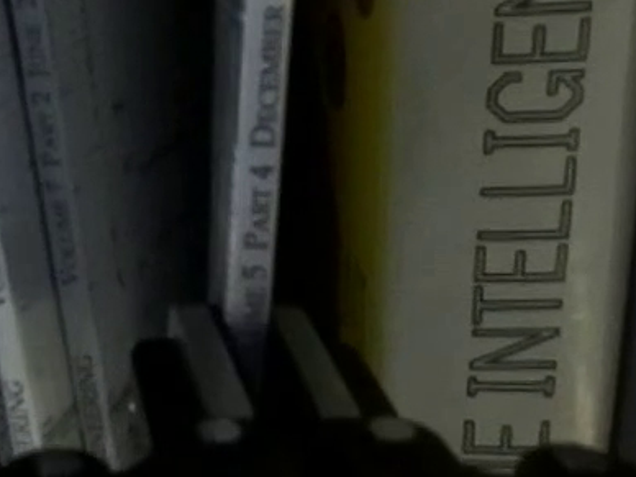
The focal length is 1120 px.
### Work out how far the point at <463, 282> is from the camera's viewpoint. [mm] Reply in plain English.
It's 206 millimetres away.

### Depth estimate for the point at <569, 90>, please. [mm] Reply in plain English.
Approximately 192 millimetres.

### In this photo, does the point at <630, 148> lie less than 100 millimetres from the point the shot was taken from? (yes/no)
no

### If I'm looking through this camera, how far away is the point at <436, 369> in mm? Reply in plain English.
The camera is 212 millimetres from the point at <436, 369>.

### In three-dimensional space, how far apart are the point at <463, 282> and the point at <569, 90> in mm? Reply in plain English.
Best guess: 36 millimetres.

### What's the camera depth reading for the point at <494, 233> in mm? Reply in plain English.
Maybe 202 millimetres.

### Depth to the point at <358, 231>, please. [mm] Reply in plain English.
About 207 millimetres.

